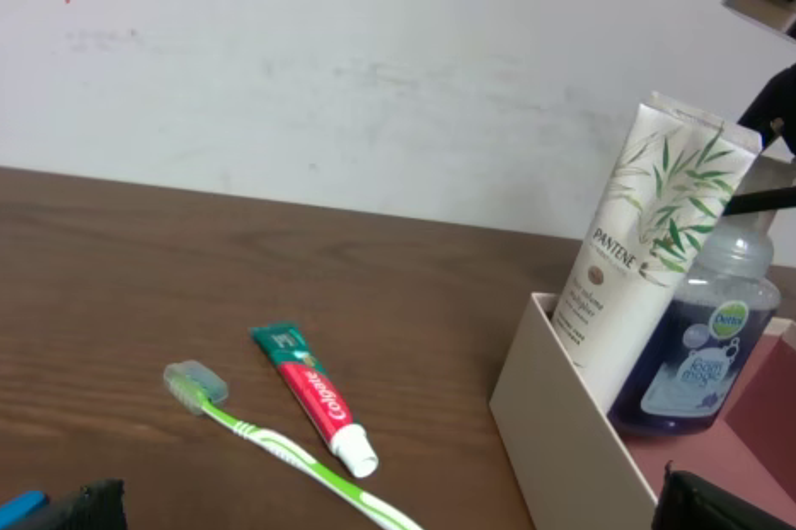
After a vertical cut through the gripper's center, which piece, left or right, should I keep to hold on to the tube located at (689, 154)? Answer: right
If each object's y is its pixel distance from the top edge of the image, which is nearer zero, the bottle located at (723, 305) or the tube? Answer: the tube
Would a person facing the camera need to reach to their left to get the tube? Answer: yes
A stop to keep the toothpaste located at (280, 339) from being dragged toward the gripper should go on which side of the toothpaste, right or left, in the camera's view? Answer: right
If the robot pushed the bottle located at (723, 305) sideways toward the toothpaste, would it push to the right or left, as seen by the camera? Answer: left
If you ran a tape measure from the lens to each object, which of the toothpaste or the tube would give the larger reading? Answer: the toothpaste
